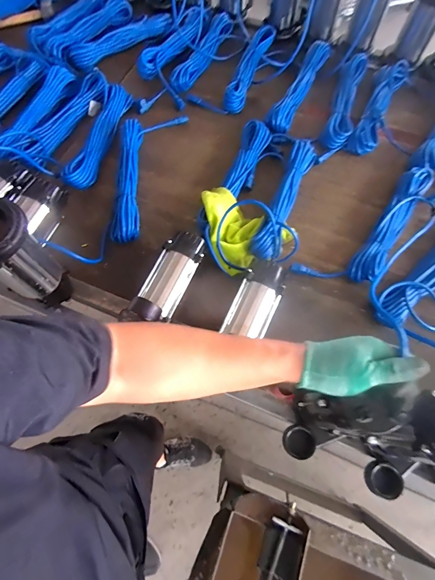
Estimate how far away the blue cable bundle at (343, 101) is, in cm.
87.0
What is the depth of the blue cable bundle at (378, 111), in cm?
87.3
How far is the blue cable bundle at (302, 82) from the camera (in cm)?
88.2
